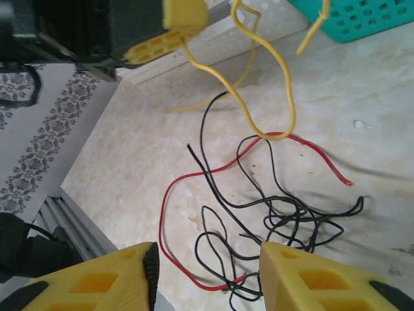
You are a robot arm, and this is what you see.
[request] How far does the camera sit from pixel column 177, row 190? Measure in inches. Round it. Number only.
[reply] 13
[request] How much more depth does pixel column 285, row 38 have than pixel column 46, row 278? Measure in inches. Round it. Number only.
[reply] 10
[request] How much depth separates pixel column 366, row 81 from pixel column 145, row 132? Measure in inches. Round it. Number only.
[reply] 10
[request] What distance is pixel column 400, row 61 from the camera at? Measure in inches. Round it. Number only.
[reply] 8
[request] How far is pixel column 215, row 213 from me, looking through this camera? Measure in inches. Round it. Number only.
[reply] 11
